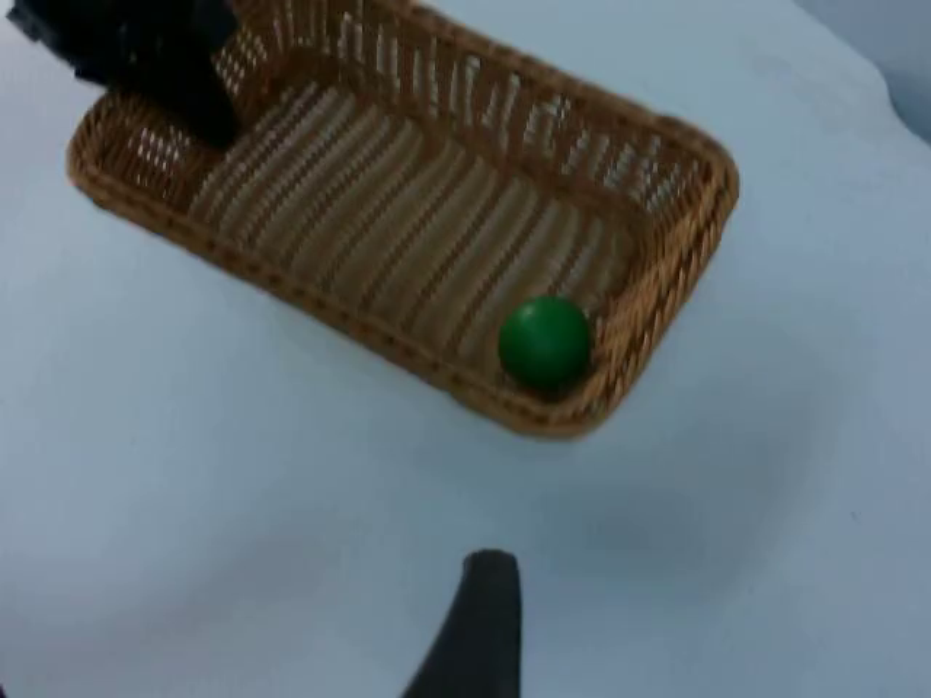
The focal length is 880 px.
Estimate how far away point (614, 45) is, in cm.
67.1
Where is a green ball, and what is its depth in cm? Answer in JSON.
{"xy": [544, 342], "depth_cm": 49.7}
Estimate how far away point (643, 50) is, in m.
0.670
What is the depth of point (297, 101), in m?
0.627
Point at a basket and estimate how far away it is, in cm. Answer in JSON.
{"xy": [422, 181], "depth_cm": 59.7}
